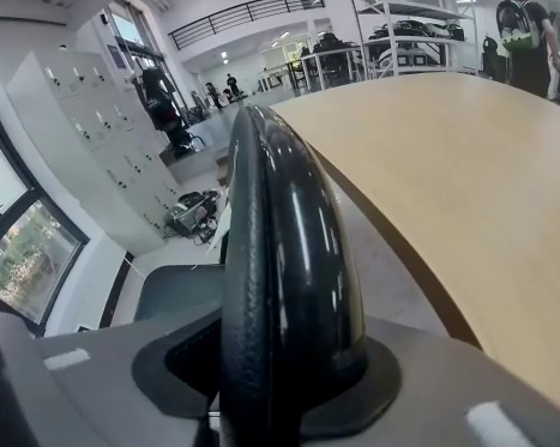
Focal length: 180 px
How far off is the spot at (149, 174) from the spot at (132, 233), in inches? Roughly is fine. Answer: Somewhere around 23 in.
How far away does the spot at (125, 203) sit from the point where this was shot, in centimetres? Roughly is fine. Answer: I'd say 111 cm.
